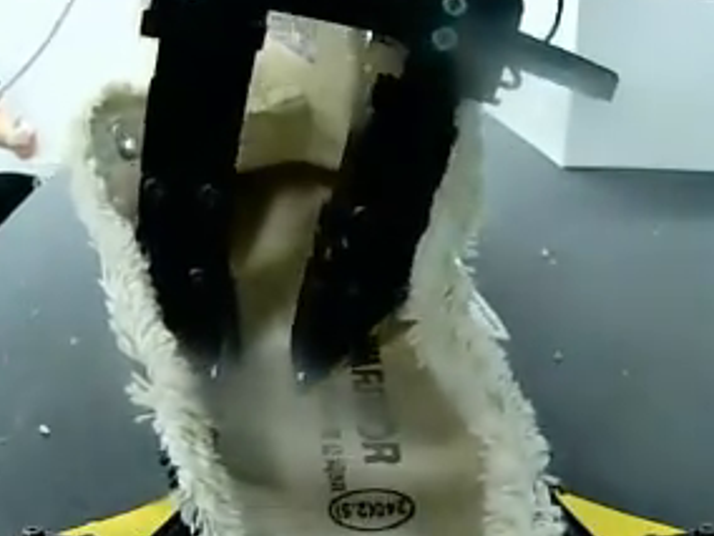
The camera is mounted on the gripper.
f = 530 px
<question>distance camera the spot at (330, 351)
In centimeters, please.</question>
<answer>Approximately 13.3cm</answer>
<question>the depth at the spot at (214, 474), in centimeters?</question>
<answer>Approximately 8.7cm</answer>
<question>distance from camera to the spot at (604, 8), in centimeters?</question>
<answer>Approximately 28.6cm</answer>
